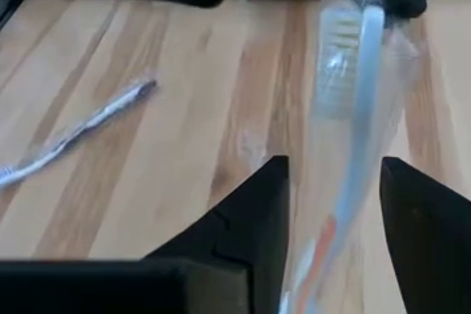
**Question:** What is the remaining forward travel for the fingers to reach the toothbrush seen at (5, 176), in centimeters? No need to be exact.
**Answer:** Around 24 centimeters to go.

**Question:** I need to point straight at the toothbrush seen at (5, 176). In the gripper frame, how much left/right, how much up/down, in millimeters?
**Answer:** Go 274 millimeters to the left and 147 millimeters down.

